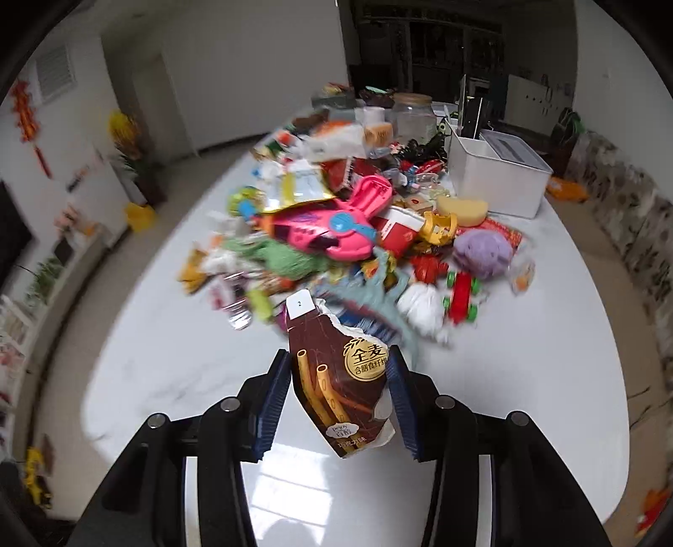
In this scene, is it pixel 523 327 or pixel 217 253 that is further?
pixel 217 253

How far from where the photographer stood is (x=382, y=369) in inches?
4.33

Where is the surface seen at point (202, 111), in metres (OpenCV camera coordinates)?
(-1.877, -2.484, 2.545)

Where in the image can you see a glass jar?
(412, 118)

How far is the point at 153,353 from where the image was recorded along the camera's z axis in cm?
27.3

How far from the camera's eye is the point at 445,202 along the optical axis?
349 millimetres

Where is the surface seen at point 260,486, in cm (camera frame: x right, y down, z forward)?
(-7.1, 17.5, 17.8)

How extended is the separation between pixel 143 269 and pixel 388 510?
205.1cm

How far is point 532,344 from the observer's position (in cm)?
22.8

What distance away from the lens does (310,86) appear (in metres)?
2.31

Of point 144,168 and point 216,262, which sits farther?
point 144,168

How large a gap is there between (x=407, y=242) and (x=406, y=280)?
5.5cm

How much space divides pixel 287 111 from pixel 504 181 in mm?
3197

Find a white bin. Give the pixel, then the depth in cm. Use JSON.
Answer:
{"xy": [496, 177], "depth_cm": 31.3}

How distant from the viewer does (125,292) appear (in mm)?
1409

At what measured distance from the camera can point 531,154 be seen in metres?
0.31

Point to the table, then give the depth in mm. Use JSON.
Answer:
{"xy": [168, 358], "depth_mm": 268}

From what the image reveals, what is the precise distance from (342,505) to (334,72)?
3.33 metres

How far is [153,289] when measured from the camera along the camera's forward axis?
0.35 meters

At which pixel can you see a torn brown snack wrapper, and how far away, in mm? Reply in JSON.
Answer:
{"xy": [337, 379], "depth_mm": 107}

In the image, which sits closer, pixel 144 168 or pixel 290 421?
pixel 290 421
